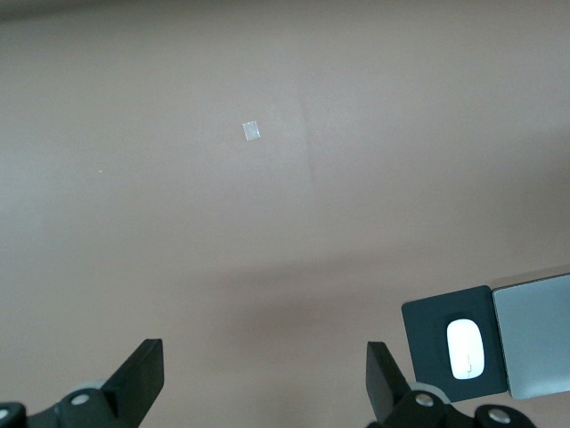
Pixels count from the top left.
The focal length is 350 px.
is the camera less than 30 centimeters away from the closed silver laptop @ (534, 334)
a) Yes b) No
b)
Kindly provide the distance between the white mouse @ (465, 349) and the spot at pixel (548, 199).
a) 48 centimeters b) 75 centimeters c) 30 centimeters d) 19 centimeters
c)
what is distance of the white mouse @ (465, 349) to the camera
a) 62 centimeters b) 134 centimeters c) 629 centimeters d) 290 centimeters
a)
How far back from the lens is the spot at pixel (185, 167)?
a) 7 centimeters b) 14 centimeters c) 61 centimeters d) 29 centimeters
c)
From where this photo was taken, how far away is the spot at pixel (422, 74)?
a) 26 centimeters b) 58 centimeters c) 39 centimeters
b)
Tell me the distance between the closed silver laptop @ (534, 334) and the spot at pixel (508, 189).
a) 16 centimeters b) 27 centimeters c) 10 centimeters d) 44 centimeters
b)
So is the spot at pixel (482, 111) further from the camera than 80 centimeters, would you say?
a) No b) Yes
a)
